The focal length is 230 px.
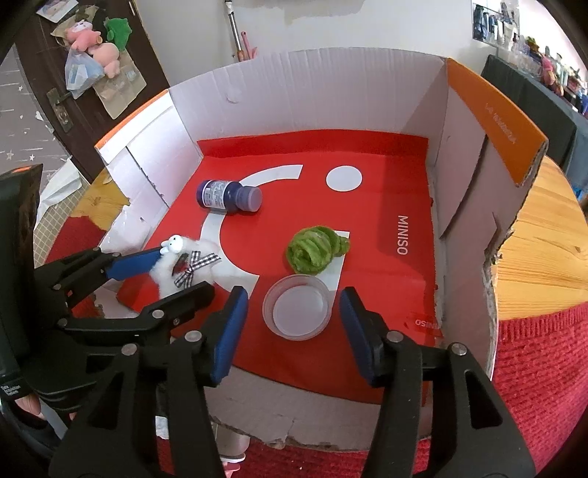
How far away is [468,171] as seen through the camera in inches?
3.98

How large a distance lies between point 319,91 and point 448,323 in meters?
0.198

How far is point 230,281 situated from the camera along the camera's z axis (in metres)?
0.158

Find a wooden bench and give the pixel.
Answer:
(543, 250)

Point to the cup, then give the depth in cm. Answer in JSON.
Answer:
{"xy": [297, 311], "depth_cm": 13.1}

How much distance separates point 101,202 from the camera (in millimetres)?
316

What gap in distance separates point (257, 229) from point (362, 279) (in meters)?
0.091

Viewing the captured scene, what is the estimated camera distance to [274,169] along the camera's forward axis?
8.70 inches

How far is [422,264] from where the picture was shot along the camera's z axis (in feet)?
0.432

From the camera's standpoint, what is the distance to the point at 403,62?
0.118 metres

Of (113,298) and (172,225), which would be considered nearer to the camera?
(113,298)

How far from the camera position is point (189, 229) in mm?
200

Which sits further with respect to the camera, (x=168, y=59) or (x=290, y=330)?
(x=168, y=59)

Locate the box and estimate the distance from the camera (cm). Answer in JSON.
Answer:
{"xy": [312, 96], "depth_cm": 17.3}

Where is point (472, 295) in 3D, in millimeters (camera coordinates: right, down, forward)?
(89, 30, 82)

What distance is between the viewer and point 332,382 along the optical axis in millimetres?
101

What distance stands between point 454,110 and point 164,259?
0.248 metres

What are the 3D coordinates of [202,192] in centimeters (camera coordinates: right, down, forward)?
(-7.8, -3.8, 18.7)

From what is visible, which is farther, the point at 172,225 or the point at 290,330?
the point at 172,225

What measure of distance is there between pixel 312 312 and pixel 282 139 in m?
0.168
